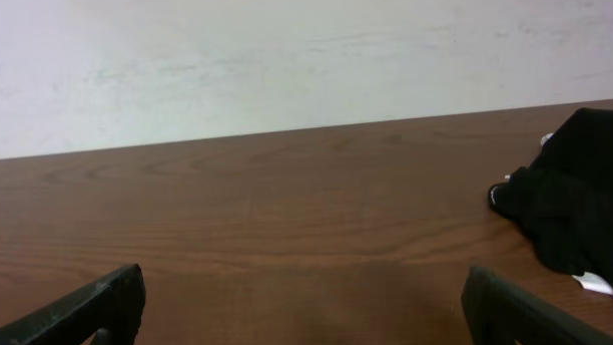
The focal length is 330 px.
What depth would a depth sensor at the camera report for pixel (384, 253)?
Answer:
about 32.6 centimetres
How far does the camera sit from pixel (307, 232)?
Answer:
about 36.7 centimetres
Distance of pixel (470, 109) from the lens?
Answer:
about 55.6 centimetres
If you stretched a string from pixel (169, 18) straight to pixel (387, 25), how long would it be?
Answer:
about 34.6 centimetres
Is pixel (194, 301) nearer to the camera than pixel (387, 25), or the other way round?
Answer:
pixel (194, 301)
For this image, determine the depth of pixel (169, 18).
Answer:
about 51.9 centimetres
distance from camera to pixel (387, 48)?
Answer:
about 51.7 centimetres
